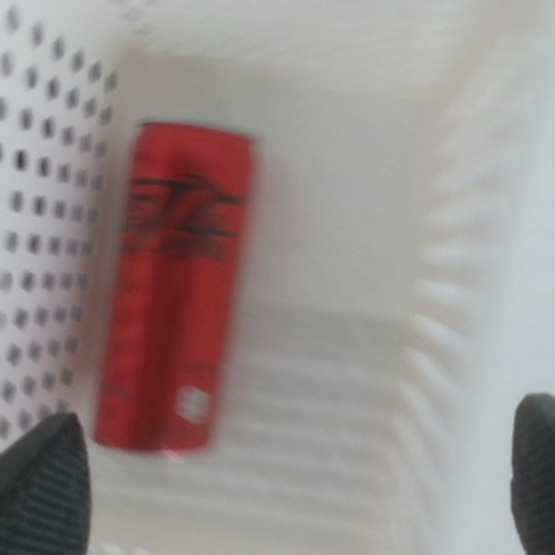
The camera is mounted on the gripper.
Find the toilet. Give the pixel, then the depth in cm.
This photo doesn't show any toilet.
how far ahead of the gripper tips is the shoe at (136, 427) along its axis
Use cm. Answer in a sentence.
The camera can't see the shoe from here.
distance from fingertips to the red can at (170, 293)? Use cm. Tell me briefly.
Roughly 16.0 centimetres.
